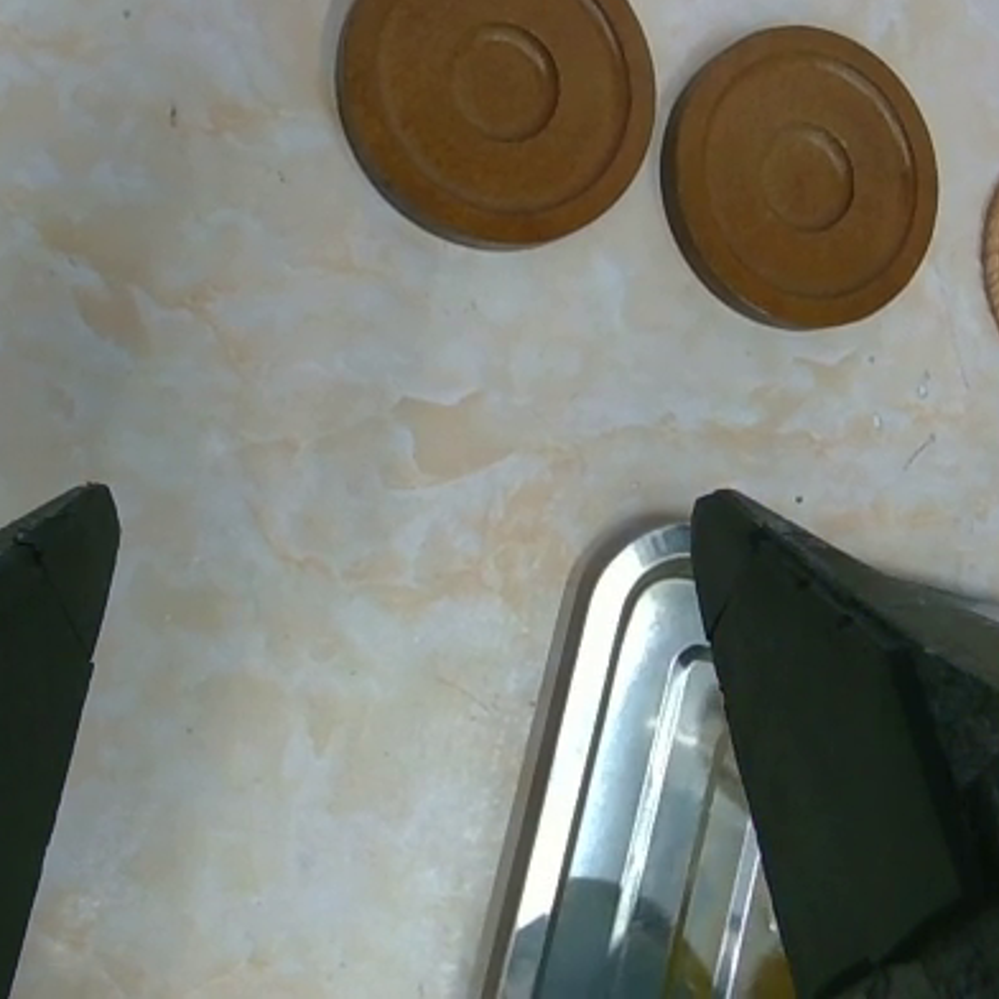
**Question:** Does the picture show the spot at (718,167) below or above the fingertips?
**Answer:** above

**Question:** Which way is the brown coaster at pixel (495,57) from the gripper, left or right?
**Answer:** right

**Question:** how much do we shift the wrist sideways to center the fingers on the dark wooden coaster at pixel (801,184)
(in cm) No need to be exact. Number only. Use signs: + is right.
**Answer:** +14

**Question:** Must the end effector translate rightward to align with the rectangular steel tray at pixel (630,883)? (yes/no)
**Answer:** yes

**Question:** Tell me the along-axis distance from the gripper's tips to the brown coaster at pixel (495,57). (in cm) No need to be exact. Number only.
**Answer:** 22

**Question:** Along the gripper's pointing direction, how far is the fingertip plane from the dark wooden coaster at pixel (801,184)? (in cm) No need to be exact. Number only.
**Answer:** 21

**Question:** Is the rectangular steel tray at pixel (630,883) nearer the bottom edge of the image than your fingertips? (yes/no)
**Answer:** yes

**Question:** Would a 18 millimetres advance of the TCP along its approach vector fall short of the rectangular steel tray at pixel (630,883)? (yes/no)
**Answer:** no

